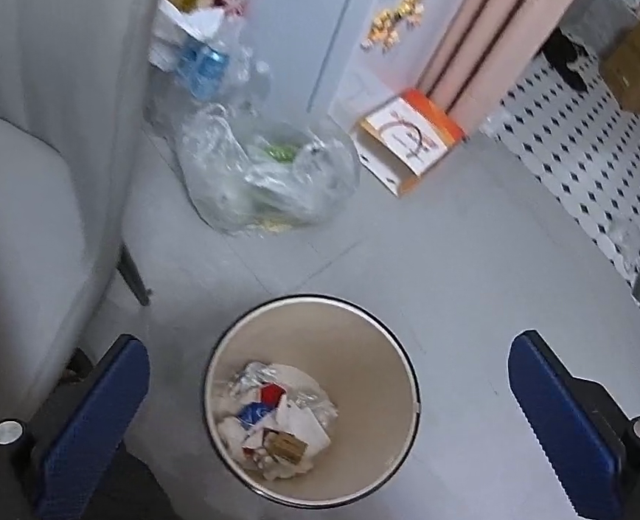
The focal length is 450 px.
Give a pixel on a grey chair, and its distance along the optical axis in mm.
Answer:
(17,32), 381 mm

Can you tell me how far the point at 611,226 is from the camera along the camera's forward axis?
1389 mm

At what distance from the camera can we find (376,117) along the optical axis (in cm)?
112.1

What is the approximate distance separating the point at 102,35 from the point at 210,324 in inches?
27.42

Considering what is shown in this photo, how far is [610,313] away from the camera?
1.20m

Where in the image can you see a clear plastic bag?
(268,174)

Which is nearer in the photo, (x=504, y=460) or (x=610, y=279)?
(x=504, y=460)

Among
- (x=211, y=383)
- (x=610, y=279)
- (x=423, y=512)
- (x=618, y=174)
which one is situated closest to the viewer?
(x=211, y=383)

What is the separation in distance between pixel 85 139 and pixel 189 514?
0.69m

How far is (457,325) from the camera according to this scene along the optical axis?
1046mm

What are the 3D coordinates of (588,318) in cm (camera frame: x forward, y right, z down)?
(116.8, 78.9, 19.1)

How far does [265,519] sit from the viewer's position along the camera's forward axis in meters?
0.76

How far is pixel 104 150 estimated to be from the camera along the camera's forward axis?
0.34m

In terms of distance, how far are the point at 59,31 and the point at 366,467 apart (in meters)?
0.58

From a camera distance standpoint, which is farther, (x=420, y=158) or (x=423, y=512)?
(x=420, y=158)

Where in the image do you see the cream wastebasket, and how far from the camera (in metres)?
[370,350], 0.565 metres

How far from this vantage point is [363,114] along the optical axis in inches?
43.92

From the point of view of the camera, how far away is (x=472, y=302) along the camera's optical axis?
3.567 ft

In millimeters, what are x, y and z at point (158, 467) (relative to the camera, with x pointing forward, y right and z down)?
(749, -299, 393)

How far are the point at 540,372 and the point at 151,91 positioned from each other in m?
1.06
